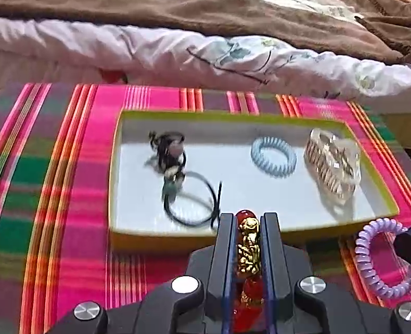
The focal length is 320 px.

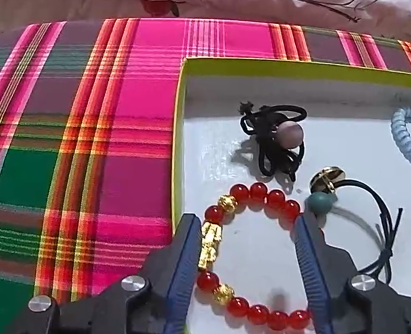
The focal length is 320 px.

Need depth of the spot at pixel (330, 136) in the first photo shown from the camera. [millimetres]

360

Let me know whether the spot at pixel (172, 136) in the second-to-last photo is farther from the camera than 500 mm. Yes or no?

no

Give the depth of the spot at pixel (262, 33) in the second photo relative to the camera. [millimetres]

250

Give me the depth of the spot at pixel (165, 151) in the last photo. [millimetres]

184

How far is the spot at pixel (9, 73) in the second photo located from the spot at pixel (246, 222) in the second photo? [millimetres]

206

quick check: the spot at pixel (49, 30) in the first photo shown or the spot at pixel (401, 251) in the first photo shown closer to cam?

spot at pixel (401, 251) in the first photo shown

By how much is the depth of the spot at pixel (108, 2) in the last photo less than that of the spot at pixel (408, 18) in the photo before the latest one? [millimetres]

583

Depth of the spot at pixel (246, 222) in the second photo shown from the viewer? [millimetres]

161

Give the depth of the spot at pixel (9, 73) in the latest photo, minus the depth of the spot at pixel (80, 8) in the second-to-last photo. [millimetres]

-437

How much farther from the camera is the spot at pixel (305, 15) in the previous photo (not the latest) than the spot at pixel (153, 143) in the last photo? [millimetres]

782

